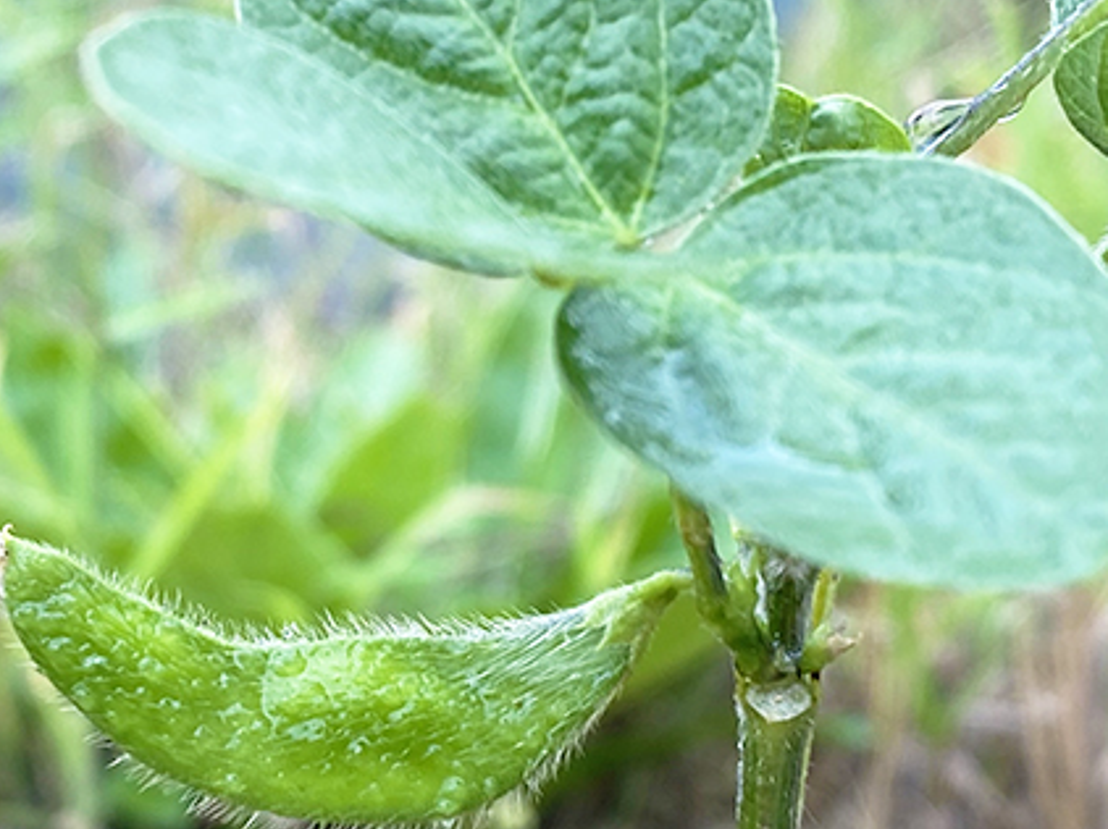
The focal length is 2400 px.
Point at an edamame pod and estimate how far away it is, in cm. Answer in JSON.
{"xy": [324, 691], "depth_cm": 19.0}
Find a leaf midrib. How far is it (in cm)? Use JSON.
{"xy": [497, 43], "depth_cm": 17.2}
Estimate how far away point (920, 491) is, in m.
0.141
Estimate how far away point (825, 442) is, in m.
0.147
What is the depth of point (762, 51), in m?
0.164
